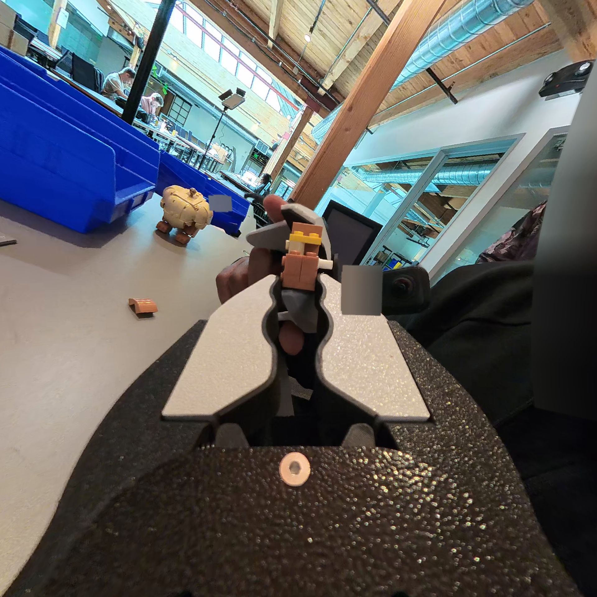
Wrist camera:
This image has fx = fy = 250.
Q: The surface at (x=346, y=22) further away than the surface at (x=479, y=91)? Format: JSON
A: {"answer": true}
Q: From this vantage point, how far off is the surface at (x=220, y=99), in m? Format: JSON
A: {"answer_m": 3.34}
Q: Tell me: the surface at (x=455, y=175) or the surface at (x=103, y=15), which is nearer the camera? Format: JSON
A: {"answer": "surface at (x=455, y=175)"}
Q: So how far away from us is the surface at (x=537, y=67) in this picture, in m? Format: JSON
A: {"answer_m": 2.13}
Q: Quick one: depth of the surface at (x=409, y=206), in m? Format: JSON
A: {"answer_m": 3.01}
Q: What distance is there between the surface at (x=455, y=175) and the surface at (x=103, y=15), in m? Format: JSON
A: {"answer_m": 6.82}
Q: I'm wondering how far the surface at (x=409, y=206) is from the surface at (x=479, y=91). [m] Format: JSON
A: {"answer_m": 1.30}
